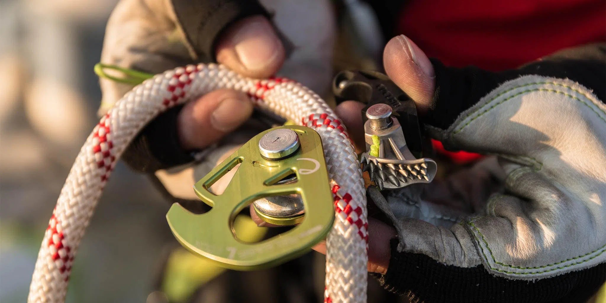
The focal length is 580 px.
gripper aperture needed for the green aluminum pulley? Reply in plain English. -> A grasp on the green aluminum pulley requires a jaw opening of about 2.0 inches.
In the real world, how wide is the pulley axle bolt @ (279, 144)? Reply in plain English. -> A grasp on the pulley axle bolt @ (279, 144) requires a jaw opening of about 0.5 inches.
How far does the pulley axle bolt @ (279, 144) lie from the point of view of this shot? Reply in plain English. -> The range from the camera to the pulley axle bolt @ (279, 144) is 7.4 inches.
